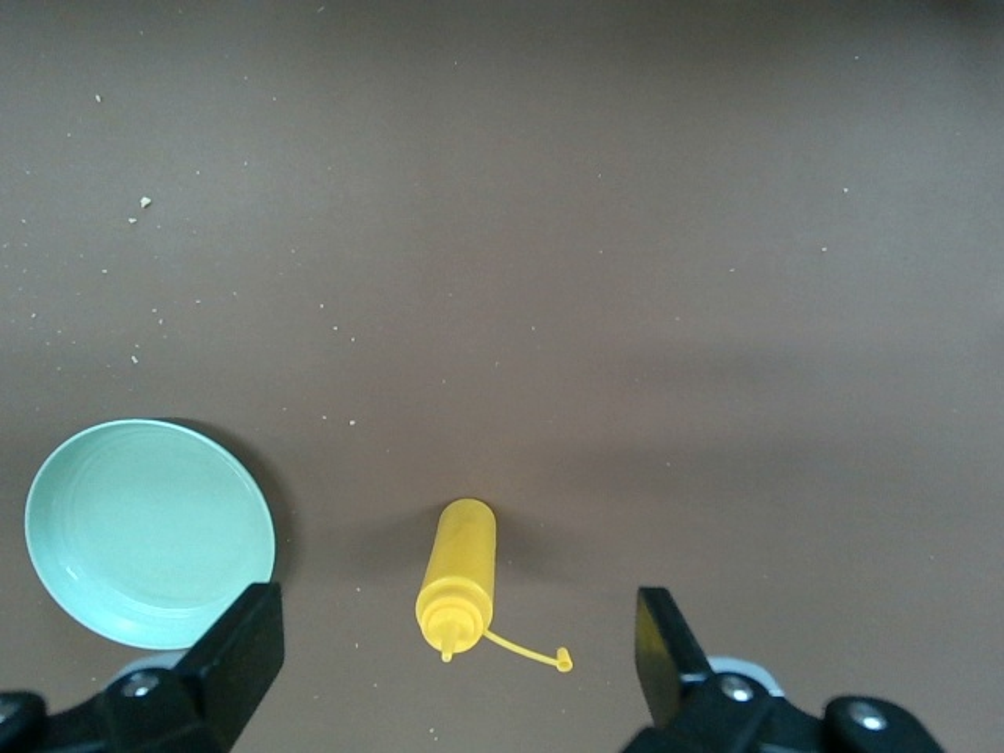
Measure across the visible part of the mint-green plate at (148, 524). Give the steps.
Actual size ≈ 19.0 cm
Edges: (58, 603), (231, 455)
Size in the image = √((231 − 58)² + (603 − 455)²) = 228 px
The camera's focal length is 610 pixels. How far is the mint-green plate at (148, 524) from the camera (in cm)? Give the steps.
Depth = focal length × actual size ÷ size in the image = 610 × 19.0 ÷ 228 = 50.8 cm
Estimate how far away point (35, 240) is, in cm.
46.4
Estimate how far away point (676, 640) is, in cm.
12.0
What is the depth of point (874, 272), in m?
0.47
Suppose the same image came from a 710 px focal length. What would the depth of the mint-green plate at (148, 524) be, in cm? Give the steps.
Depth = focal length × actual size ÷ size in the image = 710 × 19.0 ÷ 228 = 59.2 cm
